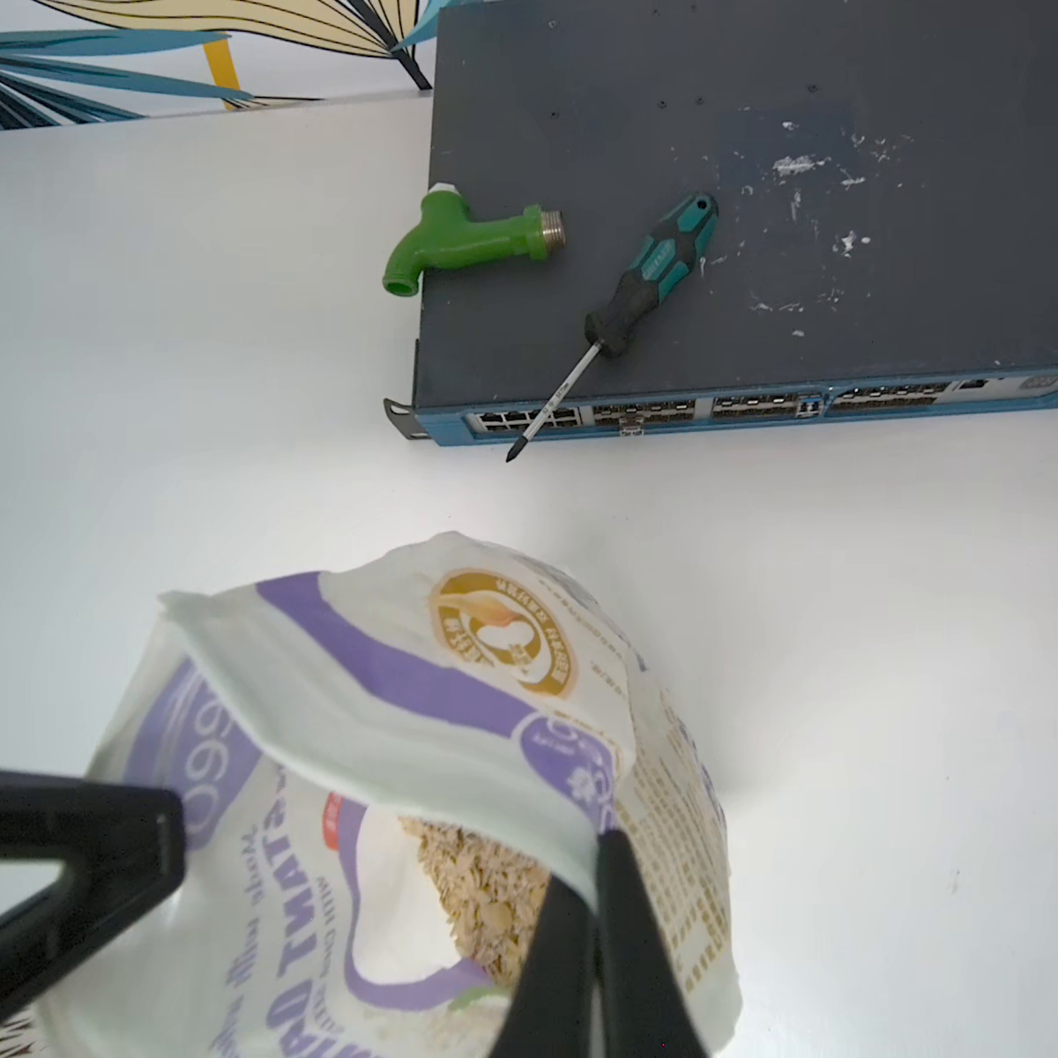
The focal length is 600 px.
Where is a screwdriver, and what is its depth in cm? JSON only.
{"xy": [673, 251], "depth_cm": 31.3}
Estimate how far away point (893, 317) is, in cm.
32.1
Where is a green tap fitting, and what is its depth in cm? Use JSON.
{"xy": [450, 240], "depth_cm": 33.8}
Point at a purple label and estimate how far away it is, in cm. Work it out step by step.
Position in the image: (190, 751)
Endpoints: (148, 710), (231, 802)
Span in pixels = √((231 − 148)² + (802 − 710)²) = 124 px
Physical span ≈ 2.1 cm
Distance = focal length × physical span ÷ span in pixels = 600 × 2.1 ÷ 124 = 10.2 cm
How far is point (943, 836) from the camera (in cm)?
29.4
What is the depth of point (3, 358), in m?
0.427
